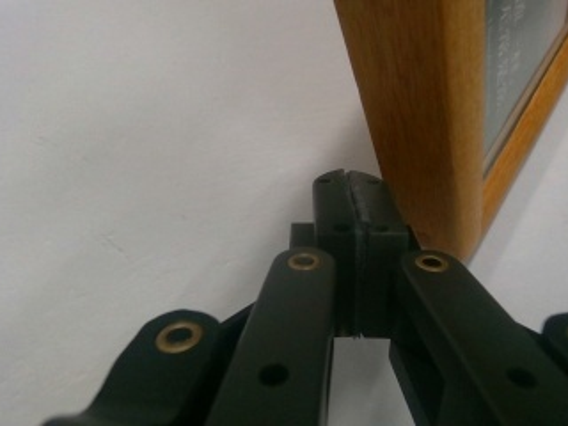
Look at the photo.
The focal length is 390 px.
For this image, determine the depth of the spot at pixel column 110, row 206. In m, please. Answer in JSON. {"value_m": 0.124}
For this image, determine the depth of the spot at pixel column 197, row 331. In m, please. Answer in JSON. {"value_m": 0.062}
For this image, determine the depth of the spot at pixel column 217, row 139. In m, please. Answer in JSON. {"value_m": 0.134}
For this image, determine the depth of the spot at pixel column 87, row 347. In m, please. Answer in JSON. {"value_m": 0.107}
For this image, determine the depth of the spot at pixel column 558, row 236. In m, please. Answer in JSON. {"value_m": 0.117}
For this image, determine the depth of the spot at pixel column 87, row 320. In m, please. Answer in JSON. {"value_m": 0.110}
